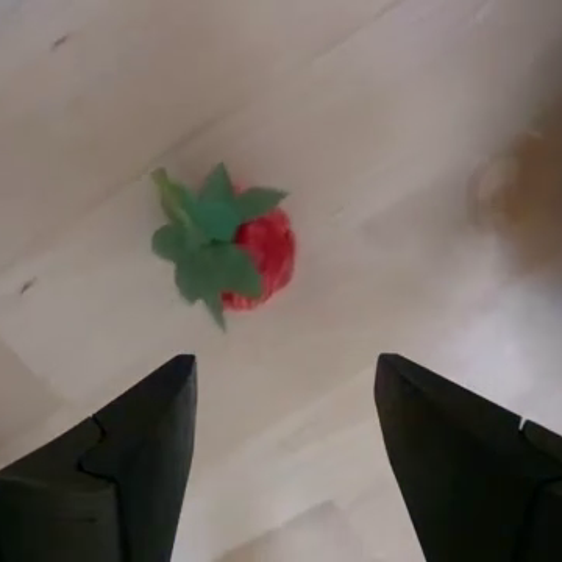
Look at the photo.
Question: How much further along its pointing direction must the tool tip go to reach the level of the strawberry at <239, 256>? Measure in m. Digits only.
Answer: 0.012

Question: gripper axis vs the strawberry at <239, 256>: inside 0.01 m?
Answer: no

